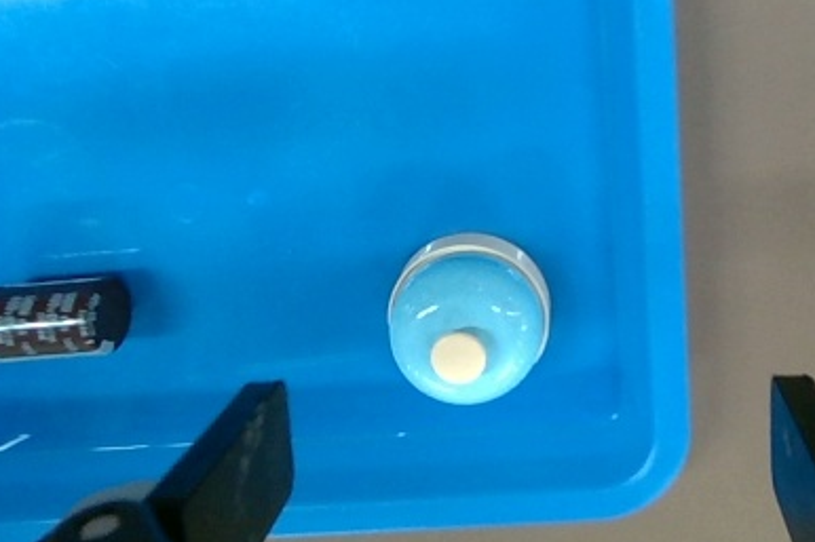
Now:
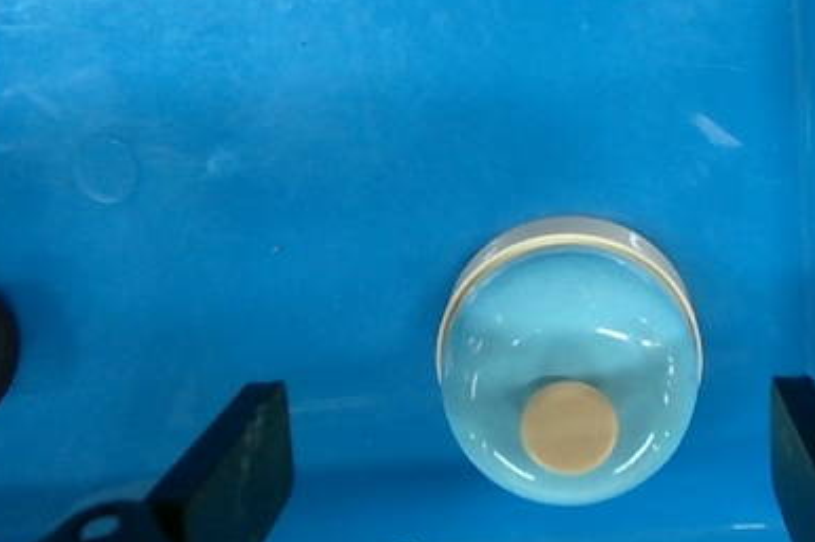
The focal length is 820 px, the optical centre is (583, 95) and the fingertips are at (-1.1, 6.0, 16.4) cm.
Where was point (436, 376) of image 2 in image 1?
[388, 328]
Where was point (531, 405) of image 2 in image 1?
[437, 345]
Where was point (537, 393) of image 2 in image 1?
[441, 338]
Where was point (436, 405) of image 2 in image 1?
[389, 348]
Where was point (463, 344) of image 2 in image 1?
[402, 311]
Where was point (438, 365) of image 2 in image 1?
[389, 322]
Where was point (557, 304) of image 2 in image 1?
[455, 287]
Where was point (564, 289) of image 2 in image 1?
[459, 278]
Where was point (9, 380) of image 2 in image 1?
[127, 327]
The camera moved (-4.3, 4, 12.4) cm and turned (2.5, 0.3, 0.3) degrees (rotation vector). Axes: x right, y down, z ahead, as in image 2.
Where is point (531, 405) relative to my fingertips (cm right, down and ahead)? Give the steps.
In image 1: (437, 345)
Lens distortion: small
With the camera's turn undone = (437, 345) rotated by (-2.5, -0.3, -0.3) degrees = (432, 386)
Disparity in x = 432 - 531 = -99 px
Pixels from centre = 432 - 583 = -151 px
Depth = (focal length × move right - pixels from centre × move ahead) / disparity = (820 × (-4.3) - (-151) × 12.4) / (-99) = (-3526 - (-1872.4)) / (-99) = -1653.6 / (-99) = 16.7 cm
Right of the camera = (x - centre x) × depth / focal length = (531 - 583) × 16.7 / 820 = -1.1 cm
Down from the camera = (y - centre y) × depth / focal length = (405 - 95) × 16.7 / 820 = 6.3 cm
From the fingertips = (right, down, depth) - fingertips = (-1.1, 6.3, 16.7) - (-1.1, 6.0, 16.4) = (0.0, 0.3, 0.3) cm
Would the fingertips close on that exact spot? yes
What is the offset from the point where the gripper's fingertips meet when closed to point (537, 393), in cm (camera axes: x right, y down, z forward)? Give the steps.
In image 1: (441, 338)
Lens distortion: small
With the camera's turn undone = (441, 338) rotated by (-2.5, -0.3, -0.3) degrees = (436, 378)
Disparity in x = 436 - 537 = -101 px
Pixels from centre = 436 - 583 = -147 px
Depth = (focal length × move right - pixels from centre × move ahead) / disparity = (820 × (-4.3) - (-147) × 12.4) / (-101) = (-3526 - (-1822.8)) / (-101) = -1703.2 / (-101) = 16.9 cm
Right of the camera = (x - centre x) × depth / focal length = (537 - 583) × 16.9 / 820 = -0.9 cm
Down from the camera = (y - centre y) × depth / focal length = (393 - 95) × 16.9 / 820 = 6.1 cm
From the fingertips = (right, down, depth) - fingertips = (-0.9, 6.1, 16.9) - (-1.1, 6.0, 16.4) = (0.2, 0.1, 0.5) cm
Would the fingertips close on that exact spot? yes
